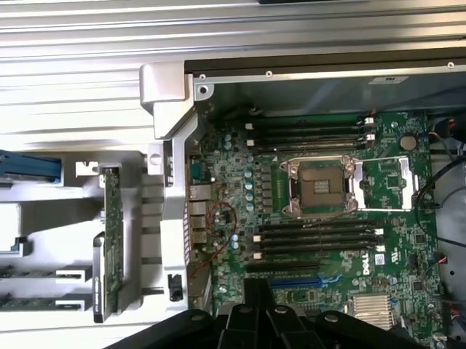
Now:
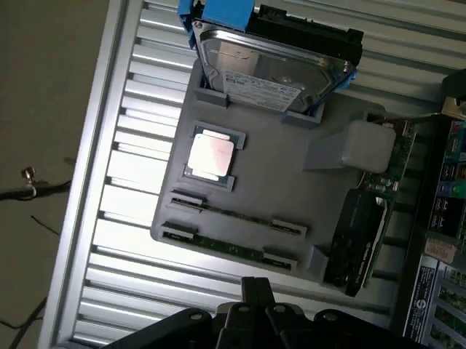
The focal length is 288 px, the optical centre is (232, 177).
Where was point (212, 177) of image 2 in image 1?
[5, 248]
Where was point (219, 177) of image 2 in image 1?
[11, 247]
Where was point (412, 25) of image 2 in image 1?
hidden
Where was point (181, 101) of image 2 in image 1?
out of view
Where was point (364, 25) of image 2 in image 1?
[108, 91]
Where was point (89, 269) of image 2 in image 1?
out of view
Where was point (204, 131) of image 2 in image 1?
out of view
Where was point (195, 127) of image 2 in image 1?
out of view
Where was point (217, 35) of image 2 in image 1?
out of view
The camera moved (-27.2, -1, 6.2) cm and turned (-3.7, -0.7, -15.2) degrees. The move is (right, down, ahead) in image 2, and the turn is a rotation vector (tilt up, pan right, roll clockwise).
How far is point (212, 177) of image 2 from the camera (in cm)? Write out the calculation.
Match in image 1: (5, 248)
Lens distortion: small
Corrected for the turn = (5, 248) rotated by (3.7, 0.7, 15.2) degrees = (4, 168)
Disparity in x = 4 - 212 = -208 px
Pixels from centre = 4 - 232 = -228 px
Depth = (focal length × move right - pixels from centre × move ahead) / disparity = (288 × (-27.2) - (-228) × 6.2) / (-208) = (-7833.6 - (-1413.6)) / (-208) = -6420 / (-208) = 30.9 cm
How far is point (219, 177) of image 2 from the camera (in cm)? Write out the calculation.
Match in image 1: (11, 247)
Lens distortion: small
Corrected for the turn = (11, 247) rotated by (3.7, 0.7, 15.2) degrees = (10, 169)
Disparity in x = 10 - 219 = -209 px
Pixels from centre = 10 - 232 = -222 px
Depth = (focal length × move right - pixels from centre × move ahead) / disparity = (288 × (-27.2) - (-222) × 6.2) / (-209) = (-7833.6 - (-1376.4)) / (-209) = -6457.2 / (-209) = 30.9 cm
